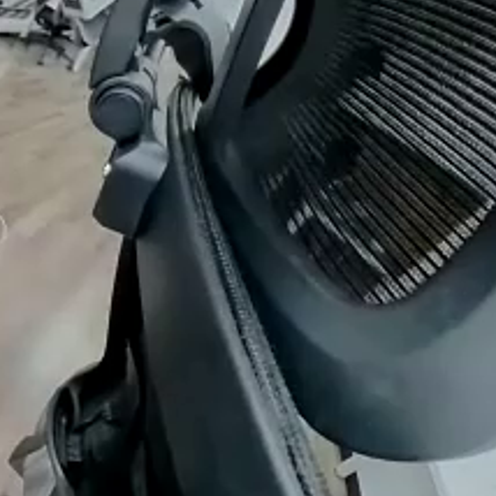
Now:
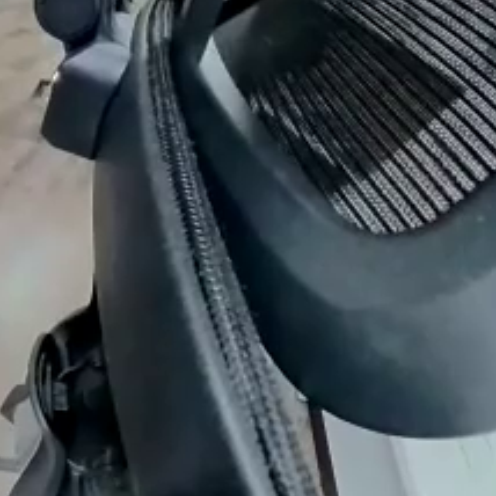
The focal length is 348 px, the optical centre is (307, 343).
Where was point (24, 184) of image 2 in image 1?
[105, 263]
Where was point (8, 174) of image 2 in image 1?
[91, 253]
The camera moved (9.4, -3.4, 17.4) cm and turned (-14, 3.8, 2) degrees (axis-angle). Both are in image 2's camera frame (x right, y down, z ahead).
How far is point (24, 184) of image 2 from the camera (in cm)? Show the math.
Same point in image 1: (105, 263)
Lens distortion: too large to triangulate
Estimated depth ≈ 116.0 cm
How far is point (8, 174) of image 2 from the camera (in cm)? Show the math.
Same point in image 1: (91, 253)
Lens distortion: too large to triangulate
Estimated depth ≈ 111.3 cm
